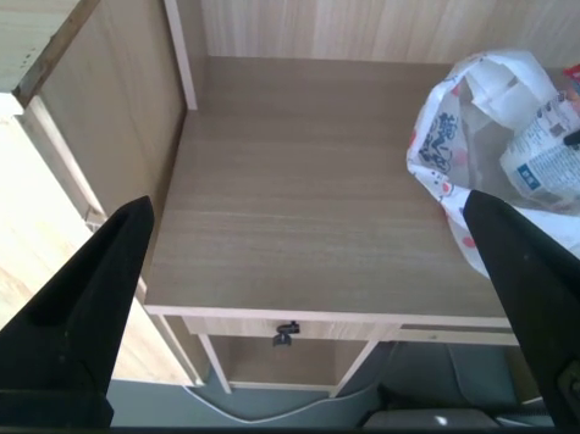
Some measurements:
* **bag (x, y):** (465, 156)
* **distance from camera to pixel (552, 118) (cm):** 50
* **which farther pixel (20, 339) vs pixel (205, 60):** pixel (205, 60)
